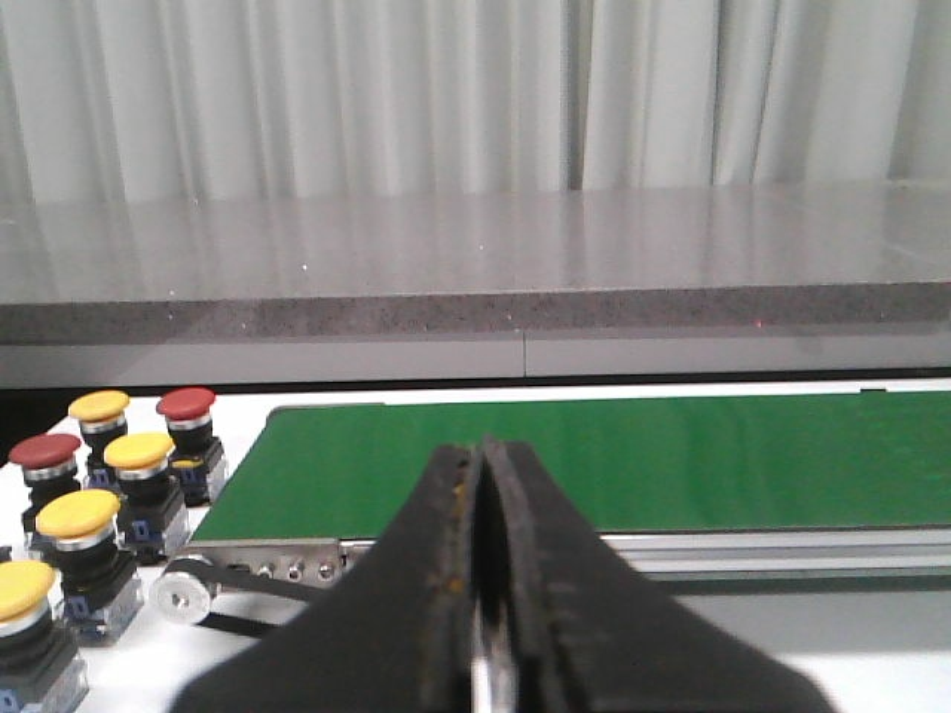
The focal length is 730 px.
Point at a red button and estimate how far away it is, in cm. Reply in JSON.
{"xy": [48, 449], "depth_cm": 43.3}
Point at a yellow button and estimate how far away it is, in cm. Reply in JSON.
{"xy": [24, 580], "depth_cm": 31.9}
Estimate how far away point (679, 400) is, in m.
0.48
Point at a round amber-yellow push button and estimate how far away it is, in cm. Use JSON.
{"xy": [137, 452], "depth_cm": 43.0}
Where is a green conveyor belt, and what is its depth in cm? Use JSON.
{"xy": [823, 461], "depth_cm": 39.6}
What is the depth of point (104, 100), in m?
1.04
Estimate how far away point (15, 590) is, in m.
0.31
